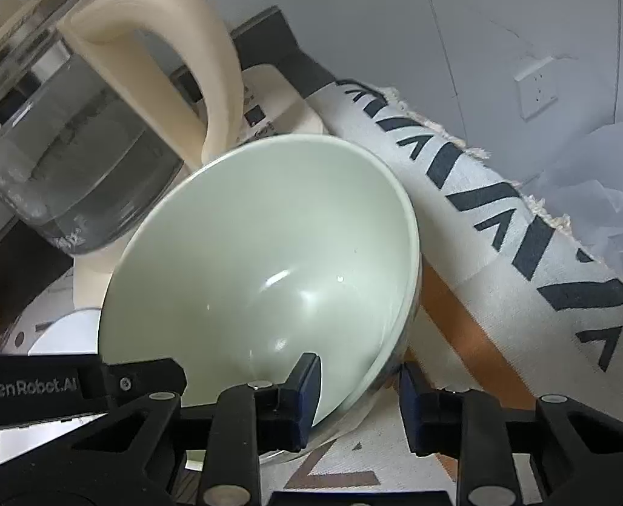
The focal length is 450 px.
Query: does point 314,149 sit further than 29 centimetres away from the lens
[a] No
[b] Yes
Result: a
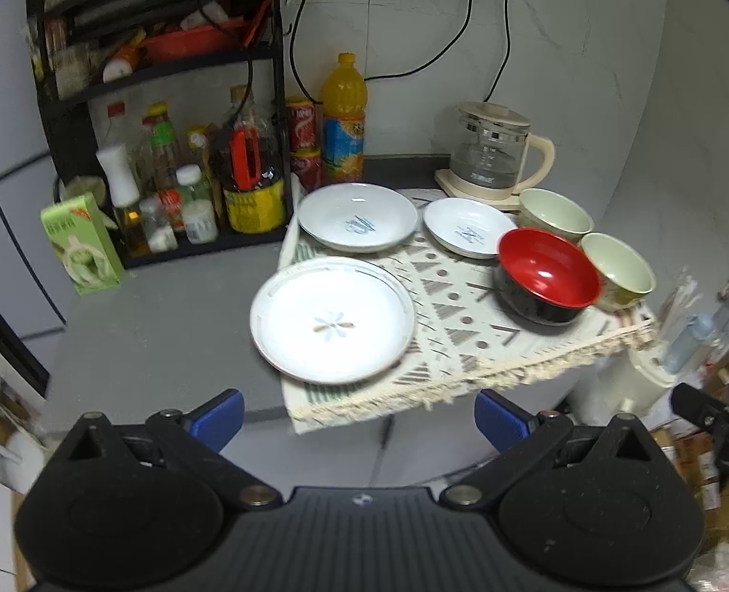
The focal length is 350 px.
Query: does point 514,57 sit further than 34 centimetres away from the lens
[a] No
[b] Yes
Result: b
